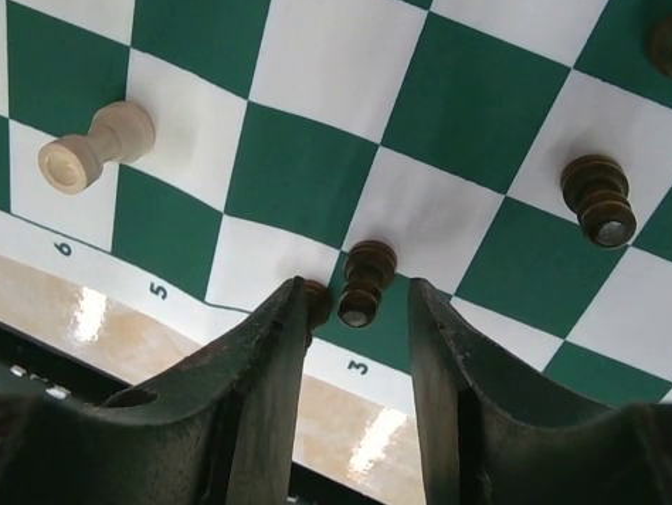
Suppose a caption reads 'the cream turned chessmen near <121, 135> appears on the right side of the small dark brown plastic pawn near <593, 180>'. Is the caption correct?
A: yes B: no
B

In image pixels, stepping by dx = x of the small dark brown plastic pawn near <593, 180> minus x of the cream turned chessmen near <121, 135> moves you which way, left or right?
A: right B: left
A

